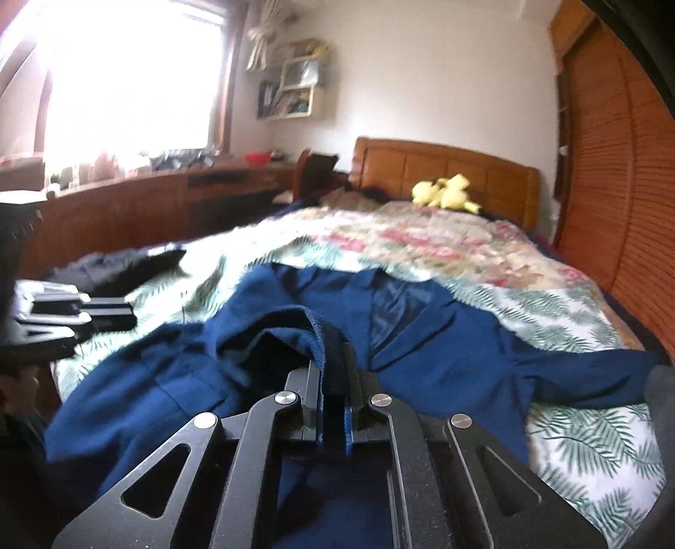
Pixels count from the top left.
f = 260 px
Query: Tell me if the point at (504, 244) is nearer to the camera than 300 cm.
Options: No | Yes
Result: Yes
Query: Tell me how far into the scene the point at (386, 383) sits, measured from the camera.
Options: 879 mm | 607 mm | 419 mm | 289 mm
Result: 289 mm
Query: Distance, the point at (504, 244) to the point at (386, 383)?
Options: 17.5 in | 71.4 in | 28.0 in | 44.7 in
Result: 44.7 in
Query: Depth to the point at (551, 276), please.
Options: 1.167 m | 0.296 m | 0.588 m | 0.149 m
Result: 0.588 m
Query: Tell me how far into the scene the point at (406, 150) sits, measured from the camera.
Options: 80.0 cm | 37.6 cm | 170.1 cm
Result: 170.1 cm
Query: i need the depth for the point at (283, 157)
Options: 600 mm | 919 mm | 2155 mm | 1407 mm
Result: 2155 mm
